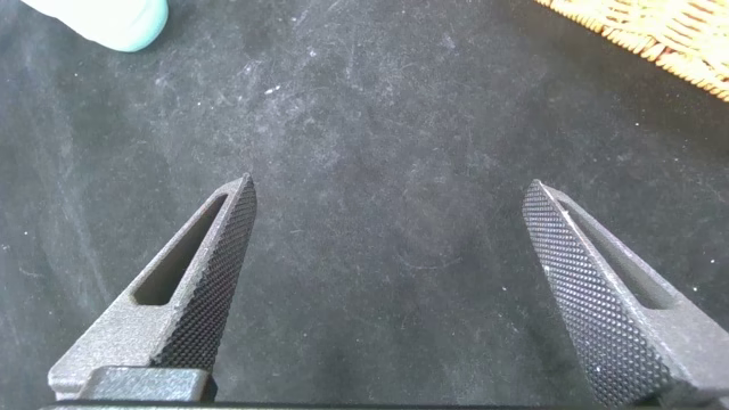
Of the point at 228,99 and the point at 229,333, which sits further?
the point at 228,99

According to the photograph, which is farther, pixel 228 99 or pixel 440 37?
pixel 228 99

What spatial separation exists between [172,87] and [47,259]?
157 mm

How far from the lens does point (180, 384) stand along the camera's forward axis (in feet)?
0.218

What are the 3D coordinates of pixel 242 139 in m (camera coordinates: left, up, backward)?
(0.081, 0.047, -0.250)

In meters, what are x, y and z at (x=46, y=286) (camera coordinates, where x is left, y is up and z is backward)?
(0.228, -0.056, -0.264)

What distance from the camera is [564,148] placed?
18.6cm

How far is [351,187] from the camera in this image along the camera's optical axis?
0.718ft

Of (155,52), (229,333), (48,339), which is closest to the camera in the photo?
(229,333)

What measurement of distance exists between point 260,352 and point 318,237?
74 mm

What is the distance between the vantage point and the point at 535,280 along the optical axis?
0.581 feet

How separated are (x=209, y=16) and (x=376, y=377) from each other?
0.941 feet

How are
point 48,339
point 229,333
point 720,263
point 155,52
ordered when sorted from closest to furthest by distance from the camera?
point 720,263 → point 229,333 → point 48,339 → point 155,52

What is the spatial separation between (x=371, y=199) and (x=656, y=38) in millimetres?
160

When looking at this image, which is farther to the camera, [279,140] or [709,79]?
[279,140]

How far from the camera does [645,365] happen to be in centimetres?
7.6

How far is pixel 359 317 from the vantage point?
20.0cm

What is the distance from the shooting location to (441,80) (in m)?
0.216

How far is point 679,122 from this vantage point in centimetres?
17.3

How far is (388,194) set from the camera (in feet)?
0.692

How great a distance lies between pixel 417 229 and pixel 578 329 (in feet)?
0.354

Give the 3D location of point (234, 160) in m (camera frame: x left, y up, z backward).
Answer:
(0.086, 0.033, -0.248)

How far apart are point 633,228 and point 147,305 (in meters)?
0.194
